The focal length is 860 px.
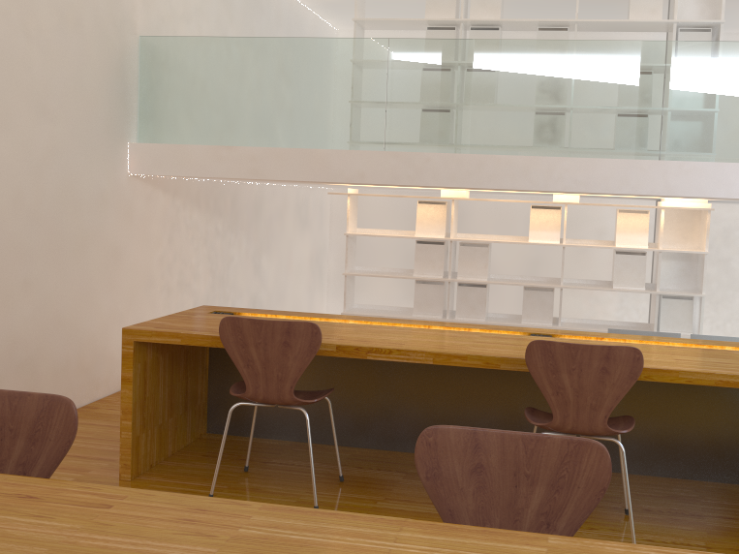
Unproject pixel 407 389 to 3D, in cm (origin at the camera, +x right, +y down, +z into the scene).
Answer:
(17, 51, 389)

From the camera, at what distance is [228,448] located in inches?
153

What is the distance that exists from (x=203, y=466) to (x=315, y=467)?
1.52 feet

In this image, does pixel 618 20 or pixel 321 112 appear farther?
pixel 618 20

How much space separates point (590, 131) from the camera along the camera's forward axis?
5.54 m

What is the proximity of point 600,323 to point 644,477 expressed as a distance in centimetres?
345

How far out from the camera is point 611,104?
18.0ft

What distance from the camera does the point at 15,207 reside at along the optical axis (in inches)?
196

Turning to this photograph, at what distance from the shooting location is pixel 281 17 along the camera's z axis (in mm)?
9089

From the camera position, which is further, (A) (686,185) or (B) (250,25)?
(B) (250,25)

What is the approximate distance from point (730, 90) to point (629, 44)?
2.31ft

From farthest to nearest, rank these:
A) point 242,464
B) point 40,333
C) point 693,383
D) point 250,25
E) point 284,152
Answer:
point 250,25, point 284,152, point 40,333, point 242,464, point 693,383

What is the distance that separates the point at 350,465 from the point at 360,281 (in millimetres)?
7714

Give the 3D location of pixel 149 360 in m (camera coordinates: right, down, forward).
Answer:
(-0.89, 0.34, 3.52)

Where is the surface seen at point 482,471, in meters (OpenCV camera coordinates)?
(0.23, 0.39, 1.73)

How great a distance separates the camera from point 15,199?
195 inches

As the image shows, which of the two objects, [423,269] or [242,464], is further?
[423,269]

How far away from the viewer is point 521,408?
3.78 meters

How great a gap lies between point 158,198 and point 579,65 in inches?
129

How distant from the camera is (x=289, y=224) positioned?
9760 millimetres

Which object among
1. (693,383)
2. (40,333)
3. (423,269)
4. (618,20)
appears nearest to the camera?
(693,383)

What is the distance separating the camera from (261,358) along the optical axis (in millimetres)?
3151

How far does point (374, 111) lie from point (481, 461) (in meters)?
4.39
